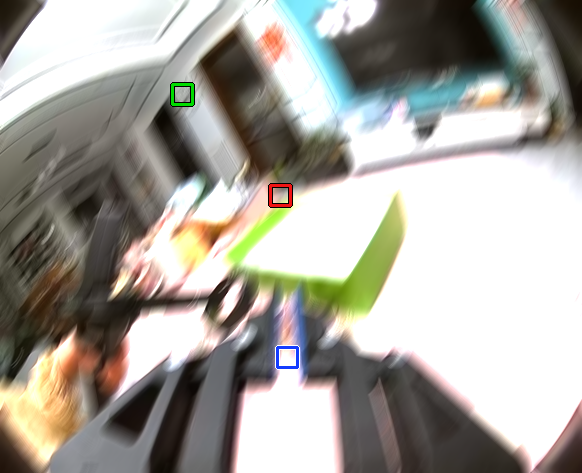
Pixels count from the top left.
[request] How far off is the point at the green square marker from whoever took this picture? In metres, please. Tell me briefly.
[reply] Roughly 2.53 m.
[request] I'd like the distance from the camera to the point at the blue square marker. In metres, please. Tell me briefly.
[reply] I'd say 0.24 m.
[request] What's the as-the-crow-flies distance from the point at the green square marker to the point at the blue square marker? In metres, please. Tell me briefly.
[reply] I'd say 3.55 m.
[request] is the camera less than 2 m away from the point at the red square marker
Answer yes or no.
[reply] no
